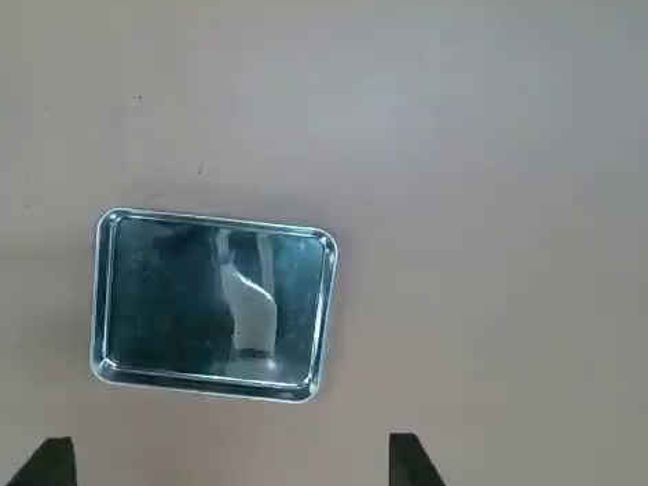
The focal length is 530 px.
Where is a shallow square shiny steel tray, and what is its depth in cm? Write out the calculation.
Pixel: (211, 304)
Endpoints: (94, 293), (327, 317)
Apparent size = sqrt((327 - 94)**2 + (317 - 293)**2) = 234 px
Actual size ~ 26.8 cm
Distance = focal length * actual size / apparent size = 530 * 26.8 / 234 = 60.7 cm
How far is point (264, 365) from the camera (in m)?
0.622
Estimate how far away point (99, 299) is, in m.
0.610
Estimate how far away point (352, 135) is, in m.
0.579
